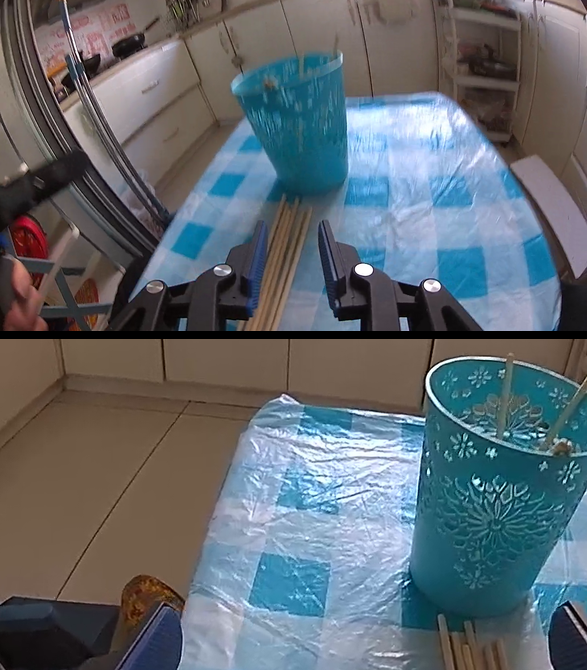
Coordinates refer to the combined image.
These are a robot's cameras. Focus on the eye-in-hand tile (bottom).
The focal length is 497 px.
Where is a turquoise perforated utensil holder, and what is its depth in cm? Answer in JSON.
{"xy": [508, 488], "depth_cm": 27.4}
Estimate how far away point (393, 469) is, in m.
0.49
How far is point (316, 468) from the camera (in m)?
0.48
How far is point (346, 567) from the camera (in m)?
0.39
